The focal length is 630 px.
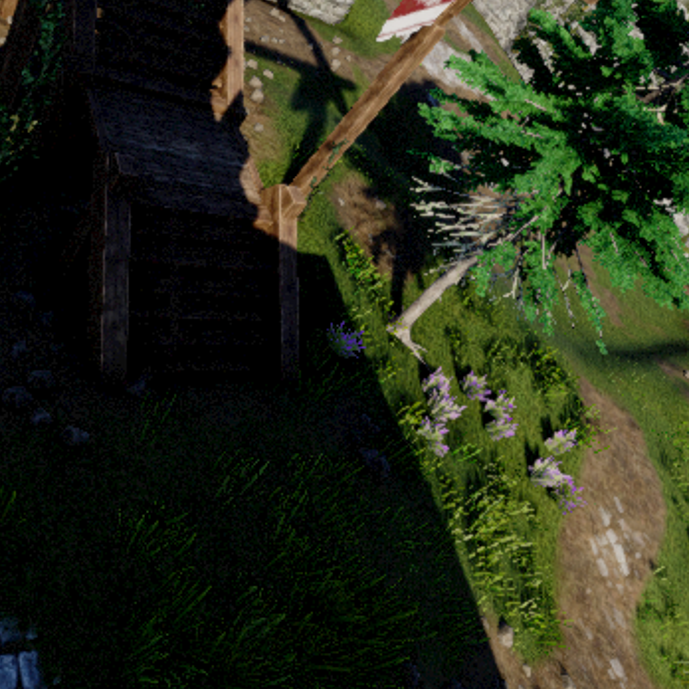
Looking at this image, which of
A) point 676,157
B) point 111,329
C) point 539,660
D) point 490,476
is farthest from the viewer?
point 490,476

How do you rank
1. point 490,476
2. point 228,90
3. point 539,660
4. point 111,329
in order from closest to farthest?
point 111,329 < point 228,90 < point 539,660 < point 490,476

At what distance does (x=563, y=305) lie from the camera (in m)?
21.3

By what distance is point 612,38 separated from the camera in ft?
30.7

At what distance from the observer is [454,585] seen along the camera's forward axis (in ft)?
34.1

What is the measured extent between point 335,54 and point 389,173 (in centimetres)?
557

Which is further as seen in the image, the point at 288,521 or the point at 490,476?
the point at 490,476

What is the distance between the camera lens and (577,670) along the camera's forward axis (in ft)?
40.8

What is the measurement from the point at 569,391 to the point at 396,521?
7.92 m

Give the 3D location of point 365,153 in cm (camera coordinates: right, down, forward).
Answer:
(49, -531, 1727)

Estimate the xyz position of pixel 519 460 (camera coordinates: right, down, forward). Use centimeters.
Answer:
(340, 224, 1427)

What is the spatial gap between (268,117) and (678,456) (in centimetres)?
1312

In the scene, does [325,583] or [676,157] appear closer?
[325,583]

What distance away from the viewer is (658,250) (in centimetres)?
1026

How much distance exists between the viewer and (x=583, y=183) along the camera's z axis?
10.9 meters

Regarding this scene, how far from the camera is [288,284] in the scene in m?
10.2

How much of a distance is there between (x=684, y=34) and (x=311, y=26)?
13.4 metres

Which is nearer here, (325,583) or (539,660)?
(325,583)

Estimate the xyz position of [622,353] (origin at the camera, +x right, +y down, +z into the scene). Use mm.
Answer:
(7993, 63, 20834)

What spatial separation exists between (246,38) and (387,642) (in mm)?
15260

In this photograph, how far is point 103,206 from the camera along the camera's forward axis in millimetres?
8005

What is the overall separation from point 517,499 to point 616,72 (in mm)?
8018

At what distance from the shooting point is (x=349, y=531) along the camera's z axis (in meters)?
8.24
